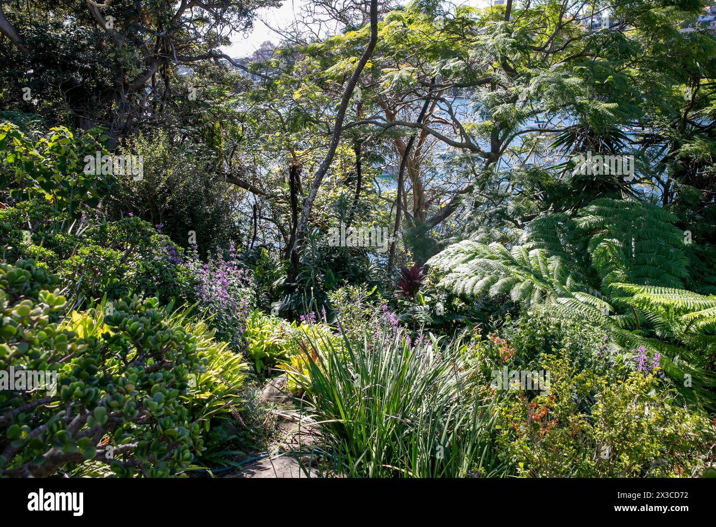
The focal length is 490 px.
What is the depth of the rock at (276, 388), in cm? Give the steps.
Edge pixels: (280, 374), (280, 402)
Real size ≈ 22.4 cm
Size in the image = 402 - 374 = 28 px
Depth = focal length · real size / size in the image = 490 · 22.4 / 28 = 392.0 cm
